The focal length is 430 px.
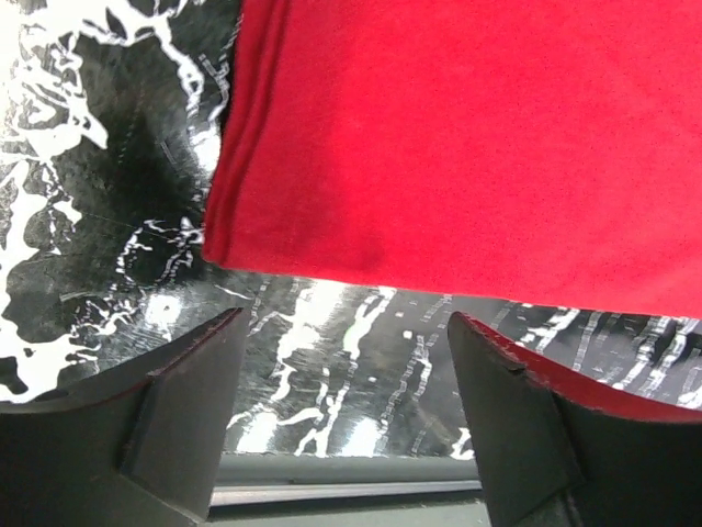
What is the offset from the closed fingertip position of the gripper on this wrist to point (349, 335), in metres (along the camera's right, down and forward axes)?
(0.000, 0.013, 0.055)

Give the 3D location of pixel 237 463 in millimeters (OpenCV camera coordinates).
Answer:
(-57, 98, 211)

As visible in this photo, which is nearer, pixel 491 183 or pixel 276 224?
pixel 276 224

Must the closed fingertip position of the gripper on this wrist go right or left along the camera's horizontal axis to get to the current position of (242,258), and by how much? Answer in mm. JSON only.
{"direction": "left", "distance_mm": 39}

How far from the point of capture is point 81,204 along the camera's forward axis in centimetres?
13.2

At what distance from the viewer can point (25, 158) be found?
4.78 inches

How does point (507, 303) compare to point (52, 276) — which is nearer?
point (52, 276)

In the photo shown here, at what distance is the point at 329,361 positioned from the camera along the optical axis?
8.06 inches

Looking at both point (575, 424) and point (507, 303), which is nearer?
point (575, 424)

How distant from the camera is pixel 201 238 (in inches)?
6.04

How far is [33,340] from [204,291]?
5.7 cm

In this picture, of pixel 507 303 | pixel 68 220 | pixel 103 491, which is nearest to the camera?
pixel 103 491

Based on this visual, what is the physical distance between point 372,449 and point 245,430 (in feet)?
0.273

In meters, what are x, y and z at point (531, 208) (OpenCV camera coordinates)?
(0.093, -0.031, 0.221)

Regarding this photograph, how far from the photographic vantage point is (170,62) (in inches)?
5.01

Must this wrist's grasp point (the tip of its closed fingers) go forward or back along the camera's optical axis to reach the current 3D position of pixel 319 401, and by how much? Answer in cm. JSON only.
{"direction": "forward", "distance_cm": 6.4}

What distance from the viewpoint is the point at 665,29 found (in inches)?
8.28

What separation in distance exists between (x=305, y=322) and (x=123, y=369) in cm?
10.3

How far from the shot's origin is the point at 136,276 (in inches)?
5.85

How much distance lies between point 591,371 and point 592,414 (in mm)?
309

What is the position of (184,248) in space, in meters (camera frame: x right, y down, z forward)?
(-0.060, -0.007, 0.152)

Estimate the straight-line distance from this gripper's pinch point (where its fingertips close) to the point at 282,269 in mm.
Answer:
37

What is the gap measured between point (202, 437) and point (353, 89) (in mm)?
123

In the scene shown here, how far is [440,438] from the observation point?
27.4 cm

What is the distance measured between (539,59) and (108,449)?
0.206m

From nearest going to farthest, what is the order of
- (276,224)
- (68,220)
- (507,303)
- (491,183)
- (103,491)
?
1. (103,491)
2. (68,220)
3. (276,224)
4. (491,183)
5. (507,303)

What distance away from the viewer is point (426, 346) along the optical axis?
231 millimetres
